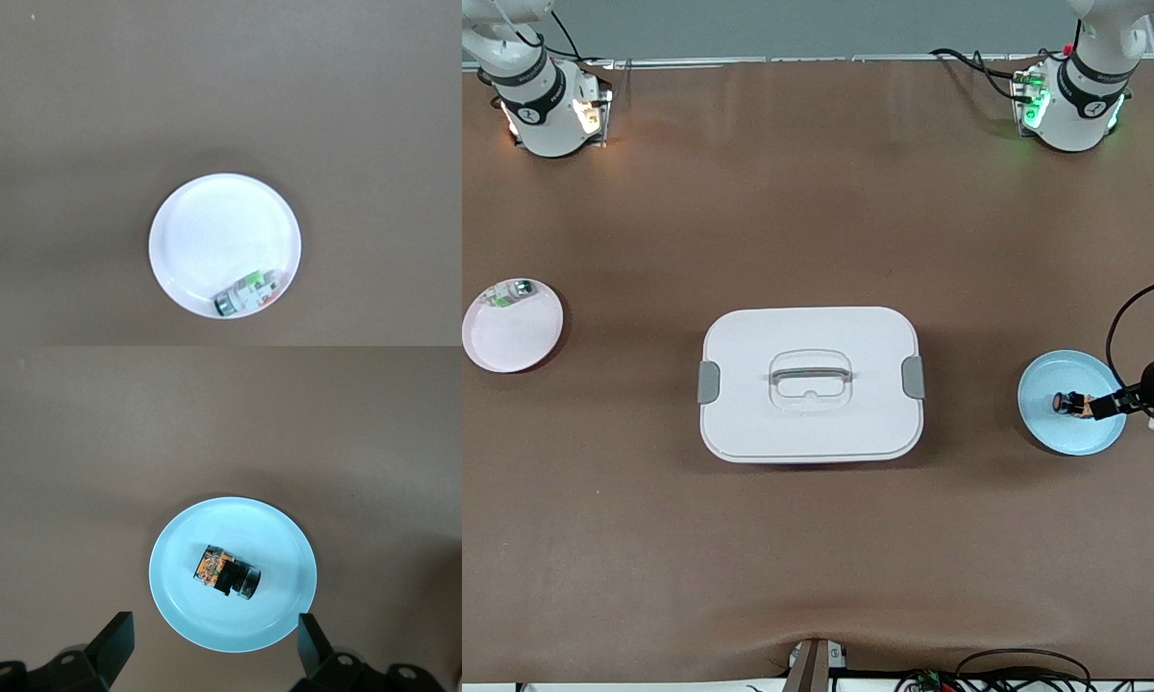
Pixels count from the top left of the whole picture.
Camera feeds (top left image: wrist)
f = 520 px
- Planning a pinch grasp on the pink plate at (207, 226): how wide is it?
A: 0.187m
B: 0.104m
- A
